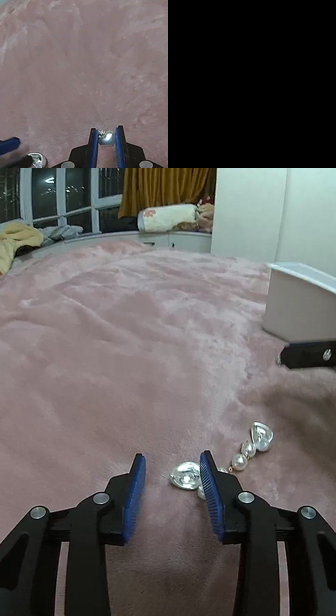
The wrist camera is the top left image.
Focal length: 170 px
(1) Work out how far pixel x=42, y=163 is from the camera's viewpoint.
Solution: ~18.7 centimeters.
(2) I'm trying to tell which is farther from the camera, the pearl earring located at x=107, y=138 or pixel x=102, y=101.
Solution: Pixel x=102, y=101.
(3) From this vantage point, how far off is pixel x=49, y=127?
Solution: ~21.0 centimeters.
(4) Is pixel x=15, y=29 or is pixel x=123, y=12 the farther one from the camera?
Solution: Pixel x=15, y=29.
